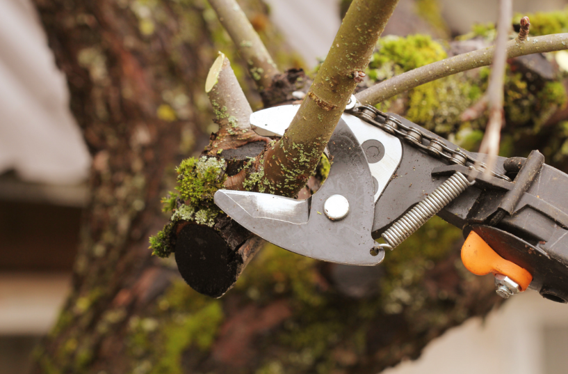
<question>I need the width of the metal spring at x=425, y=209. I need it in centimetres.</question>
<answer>0.9 centimetres.</answer>
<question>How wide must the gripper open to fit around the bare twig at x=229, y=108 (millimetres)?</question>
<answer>19 millimetres.</answer>
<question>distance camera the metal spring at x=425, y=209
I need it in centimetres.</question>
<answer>24.7 centimetres.</answer>
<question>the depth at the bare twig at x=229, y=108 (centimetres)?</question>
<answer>28.1 centimetres.</answer>
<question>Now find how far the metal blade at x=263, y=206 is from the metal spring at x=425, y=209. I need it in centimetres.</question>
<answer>7.6 centimetres.</answer>
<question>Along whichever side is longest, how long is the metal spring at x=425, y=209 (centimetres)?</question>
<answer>5.1 centimetres.</answer>
